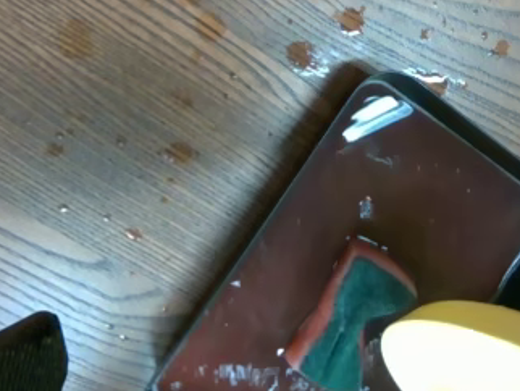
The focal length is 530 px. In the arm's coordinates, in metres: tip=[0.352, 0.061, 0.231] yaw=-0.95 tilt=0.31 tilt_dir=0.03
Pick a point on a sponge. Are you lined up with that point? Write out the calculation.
Sponge: at (351, 317)
Going straight down, the gripper lands at: (251, 135)
Gap right in the image ≈ 0.060 m
Gap up in the image ≈ -0.113 m
Image right, in the arm's axes = (cos(yaw), sin(yaw)) = (cos(-0.95), sin(-0.95)) = (0.582, -0.813)
Image up, in the arm's axes = (-sin(yaw), cos(yaw)) = (0.813, 0.582)
Move = gap right × image right + gap up × image up = 0.060 × (0.582, -0.813) + (-0.113) × (0.813, 0.582) = (-0.057, -0.115) m
Goal = tip + move = (0.352, 0.061) + (-0.057, -0.115) = (0.295, -0.054) m
Length of the move = √((-0.057)² + (-0.115)²) = 0.128 m
Lined up (within 0.02 m)? 0.128 ≥ 0.02, so no
